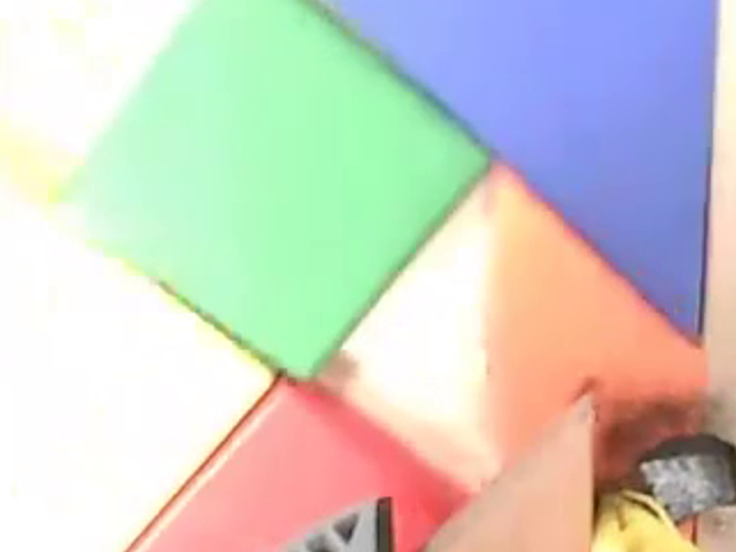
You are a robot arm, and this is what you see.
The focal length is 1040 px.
Input: How far from the red triangle at x=226, y=550 is the green square at x=272, y=155?
Output: Looks like 5.1 cm.
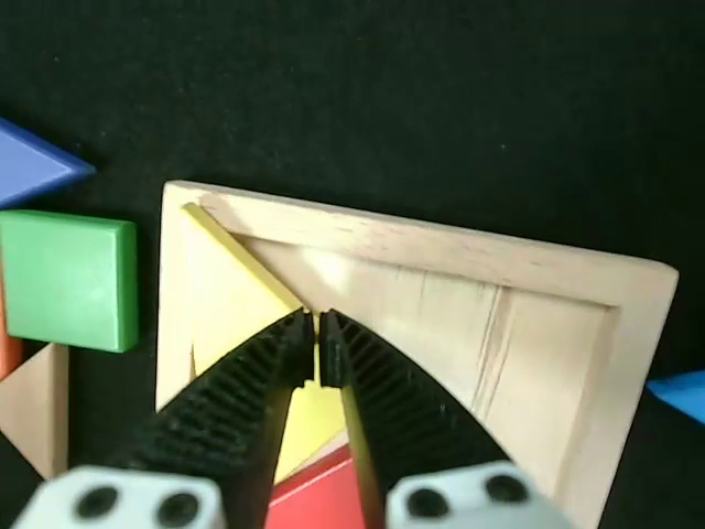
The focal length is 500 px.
Input: How far from the square wooden tray at x=442, y=260 is the surface at x=30, y=417?
Output: Looks like 12.9 cm.
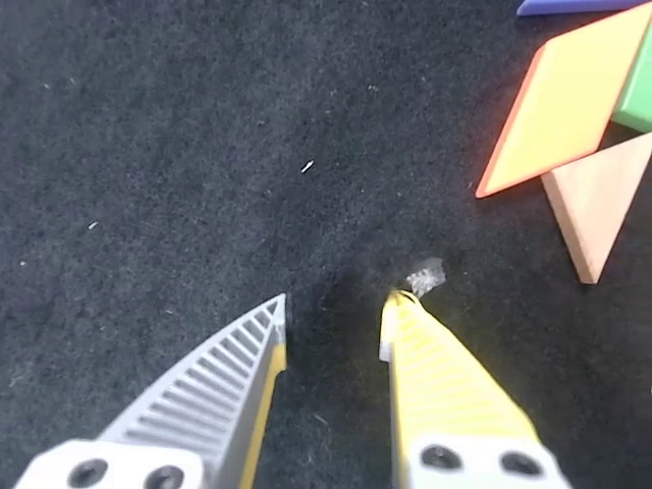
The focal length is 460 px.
Input: How far from the surface at x=102, y=414 is the tan triangle at x=596, y=199?
Output: Looks like 15.8 cm.
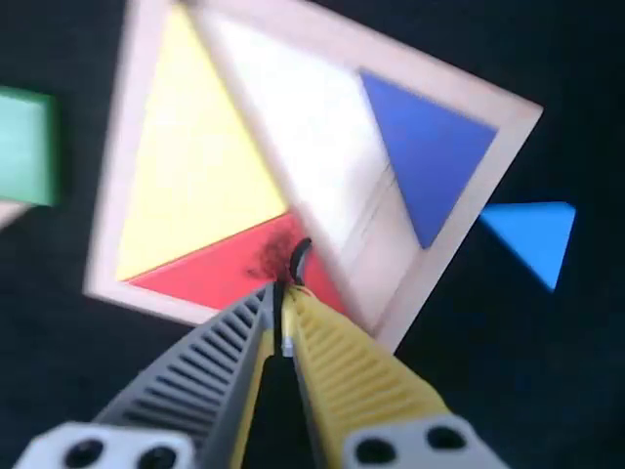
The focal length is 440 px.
Input: How far from the dark blue triangle at x=425, y=147 is the red triangle at x=235, y=269?
Output: Looks like 8.3 cm.
